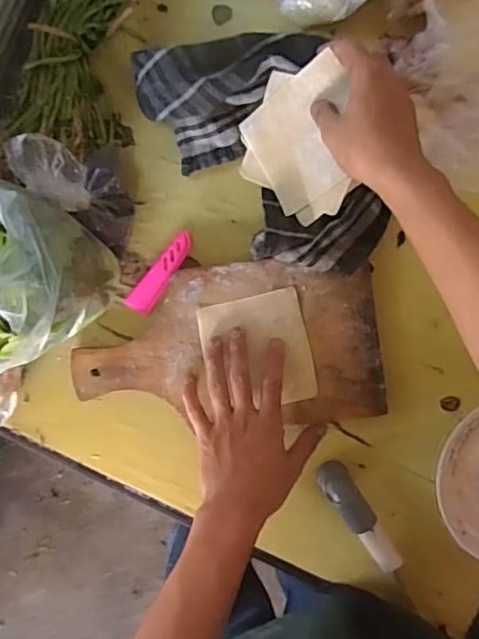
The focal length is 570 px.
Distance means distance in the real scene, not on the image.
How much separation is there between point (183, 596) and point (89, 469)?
0.728ft

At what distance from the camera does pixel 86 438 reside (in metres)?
0.579

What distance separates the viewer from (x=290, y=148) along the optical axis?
21.44 inches

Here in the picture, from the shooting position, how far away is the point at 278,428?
0.514 metres

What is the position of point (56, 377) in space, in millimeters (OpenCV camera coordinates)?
(-187, 60, 578)

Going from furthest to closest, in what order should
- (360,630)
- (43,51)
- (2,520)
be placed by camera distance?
(2,520) → (43,51) → (360,630)

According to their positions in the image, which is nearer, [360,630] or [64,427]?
[360,630]

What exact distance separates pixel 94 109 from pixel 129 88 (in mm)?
41

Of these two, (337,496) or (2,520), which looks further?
(2,520)

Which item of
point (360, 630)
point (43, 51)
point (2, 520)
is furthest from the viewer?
point (2, 520)

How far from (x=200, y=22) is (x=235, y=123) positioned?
117mm

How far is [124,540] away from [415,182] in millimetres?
1330

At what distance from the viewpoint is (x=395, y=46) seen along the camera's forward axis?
1.795 feet

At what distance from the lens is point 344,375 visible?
1.806 feet

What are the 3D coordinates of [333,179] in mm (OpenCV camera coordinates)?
(85, -126, 522)

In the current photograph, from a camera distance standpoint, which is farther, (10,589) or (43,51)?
(10,589)

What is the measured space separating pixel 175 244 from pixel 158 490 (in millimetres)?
253

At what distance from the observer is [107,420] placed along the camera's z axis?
22.67 inches

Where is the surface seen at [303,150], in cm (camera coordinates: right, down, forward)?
(5.9, -15.6, 53.9)

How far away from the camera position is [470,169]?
524 millimetres

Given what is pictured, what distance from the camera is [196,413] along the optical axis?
1.748 ft

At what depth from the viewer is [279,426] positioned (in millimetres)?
516
